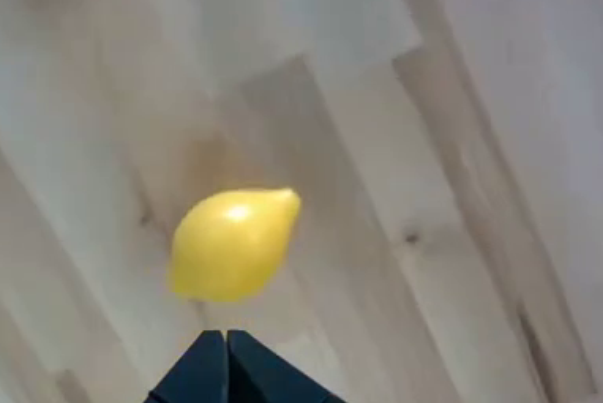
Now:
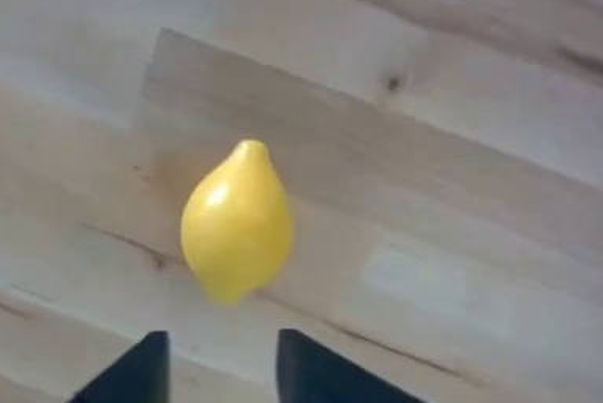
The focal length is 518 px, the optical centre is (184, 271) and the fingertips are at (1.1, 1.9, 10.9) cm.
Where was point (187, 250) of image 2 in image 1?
[179, 233]
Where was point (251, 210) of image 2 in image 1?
[255, 245]
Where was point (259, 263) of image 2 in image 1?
[226, 286]
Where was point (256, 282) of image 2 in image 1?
[212, 298]
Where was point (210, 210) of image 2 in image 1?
[223, 221]
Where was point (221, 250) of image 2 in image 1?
[207, 256]
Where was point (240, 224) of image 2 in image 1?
[239, 247]
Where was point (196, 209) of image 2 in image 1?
[213, 210]
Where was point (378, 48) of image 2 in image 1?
[417, 203]
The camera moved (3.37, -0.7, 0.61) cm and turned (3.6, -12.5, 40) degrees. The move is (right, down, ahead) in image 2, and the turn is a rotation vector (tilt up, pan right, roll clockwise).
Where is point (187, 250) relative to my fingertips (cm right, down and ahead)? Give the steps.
Same point in image 1: (179, 233)
Lens distortion: small
Corrected for the turn = (179, 233) rotated by (-3.6, 12.5, -40) degrees = (271, 237)
Shift in x = 271 - 187 = 84 px
Pixels from centre = 271 - 184 = 87 px
Depth = (focal length * move right - pixels from centre * move ahead) / shift = (518 * 3.37 - 87 * 0.61) / 84 = (1745.66 - 53.07) / 84 = 1692.59 / 84 = 20.1 cm
Right of the camera = (x - centre x) * depth / focal length = (187 - 184) * 20.1 / 518 = 0.1 cm
Down from the camera = (y - centre y) * depth / focal length = (250 - 271) * 20.1 / 518 = -0.8 cm
Offset = (right, down, depth) - fingertips = (0.1, -0.8, 20.1) - (1.1, 1.9, 10.9) = (-1.0, -2.7, 9.2) cm
Between the fingers? no
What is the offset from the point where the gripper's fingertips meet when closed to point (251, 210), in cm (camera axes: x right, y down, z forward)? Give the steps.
Same point in image 1: (255, 245)
Lens distortion: small
Corrected for the turn = (255, 245) rotated by (-3.6, 12.5, -40) degrees = (341, 194)
Shift in x = 341 - 251 = 90 px
Pixels from centre = 341 - 184 = 157 px
Depth = (focal length * move right - pixels from centre * move ahead) / shift = (518 * 3.37 - 157 * 0.61) / 90 = (1745.66 - 95.77) / 90 = 1649.89 / 90 = 18.3 cm
Right of the camera = (x - centre x) * depth / focal length = (251 - 184) * 18.3 / 518 = 2.4 cm
Down from the camera = (y - centre y) * depth / focal length = (210 - 271) * 18.3 / 518 = -2.2 cm
Offset = (right, down, depth) - fingertips = (2.4, -2.2, 18.3) - (1.1, 1.9, 10.9) = (1.3, -4.1, 7.4) cm
Between the fingers? no
